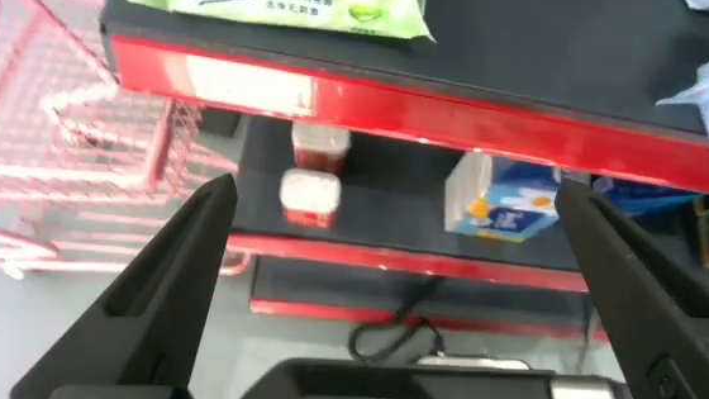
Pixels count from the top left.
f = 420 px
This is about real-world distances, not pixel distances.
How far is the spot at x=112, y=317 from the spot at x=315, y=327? ~104.9 cm.
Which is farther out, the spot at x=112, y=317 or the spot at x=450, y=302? The spot at x=450, y=302.
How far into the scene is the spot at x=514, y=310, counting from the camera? ~106.2 cm.
